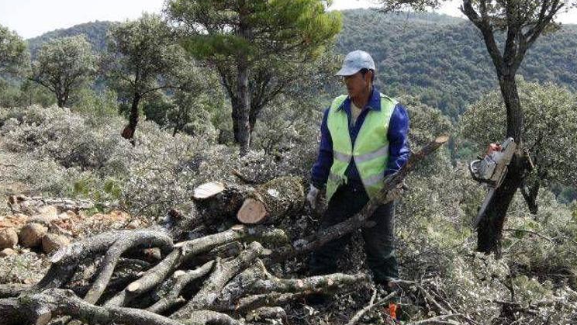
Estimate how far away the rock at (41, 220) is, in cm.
619.5
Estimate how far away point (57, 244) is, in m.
5.363
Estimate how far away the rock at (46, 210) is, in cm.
675.6
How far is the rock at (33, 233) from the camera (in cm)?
548.8
